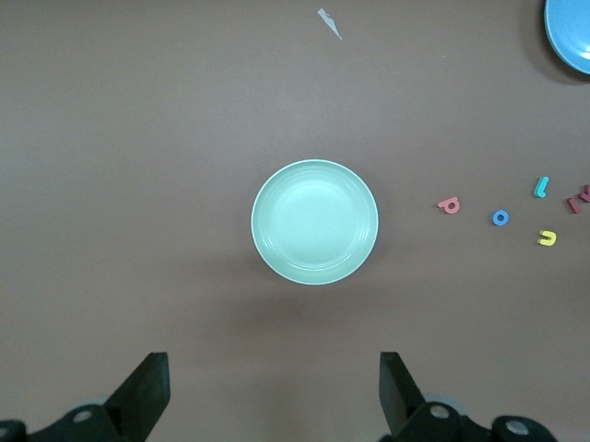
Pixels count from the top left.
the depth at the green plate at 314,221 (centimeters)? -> 57.5 cm
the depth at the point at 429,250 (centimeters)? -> 58.8 cm
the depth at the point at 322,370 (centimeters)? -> 61.8 cm
